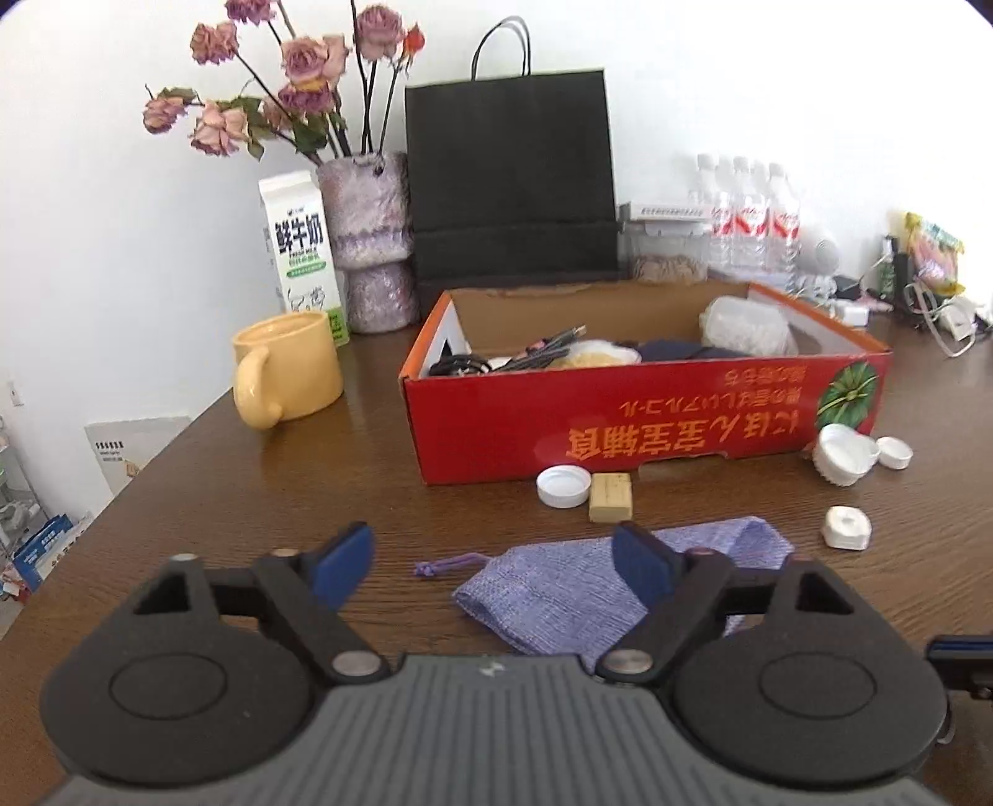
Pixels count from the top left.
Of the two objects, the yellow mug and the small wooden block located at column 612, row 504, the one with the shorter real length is the small wooden block.
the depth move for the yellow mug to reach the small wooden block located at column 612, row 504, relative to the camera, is closer
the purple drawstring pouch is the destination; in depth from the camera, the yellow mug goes closer
